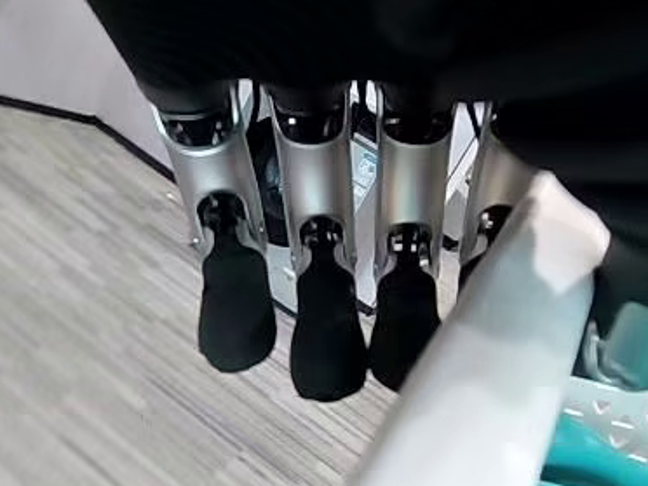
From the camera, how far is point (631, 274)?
8.3cm

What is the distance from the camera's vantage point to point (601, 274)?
94 millimetres

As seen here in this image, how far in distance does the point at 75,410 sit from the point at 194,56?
1151 millimetres

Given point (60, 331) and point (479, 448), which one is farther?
point (60, 331)

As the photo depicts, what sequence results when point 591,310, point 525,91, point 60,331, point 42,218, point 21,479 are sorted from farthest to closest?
1. point 42,218
2. point 60,331
3. point 21,479
4. point 591,310
5. point 525,91

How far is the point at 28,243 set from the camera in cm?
156.5

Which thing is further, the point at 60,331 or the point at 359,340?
the point at 60,331

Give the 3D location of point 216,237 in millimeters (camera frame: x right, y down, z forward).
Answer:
(-23, -1, 120)

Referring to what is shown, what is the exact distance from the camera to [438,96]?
8.9 cm

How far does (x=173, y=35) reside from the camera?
79 millimetres

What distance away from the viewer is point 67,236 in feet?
5.61

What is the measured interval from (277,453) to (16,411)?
0.53 m

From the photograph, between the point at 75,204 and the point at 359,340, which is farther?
the point at 75,204

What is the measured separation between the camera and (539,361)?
83 millimetres

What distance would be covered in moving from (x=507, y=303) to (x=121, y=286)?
162.2cm

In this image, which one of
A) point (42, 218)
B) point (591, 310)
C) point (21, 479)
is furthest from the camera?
point (42, 218)

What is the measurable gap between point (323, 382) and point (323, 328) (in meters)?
0.01

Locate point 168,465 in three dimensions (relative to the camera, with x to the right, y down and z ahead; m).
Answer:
(-0.303, 0.435, 1.045)

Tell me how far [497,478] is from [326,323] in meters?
0.05

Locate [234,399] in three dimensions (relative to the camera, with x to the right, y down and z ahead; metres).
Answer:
(-0.226, 0.395, 1.352)

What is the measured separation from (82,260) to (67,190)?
1.584ft

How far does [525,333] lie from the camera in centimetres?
8.6

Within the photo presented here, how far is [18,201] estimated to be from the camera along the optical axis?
1.75m
